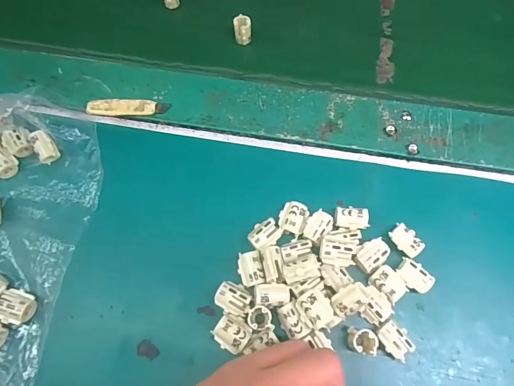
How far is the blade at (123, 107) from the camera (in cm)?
30.4
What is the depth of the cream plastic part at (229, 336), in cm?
24.3
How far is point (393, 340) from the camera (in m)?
0.24
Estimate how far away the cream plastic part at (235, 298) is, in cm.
25.2
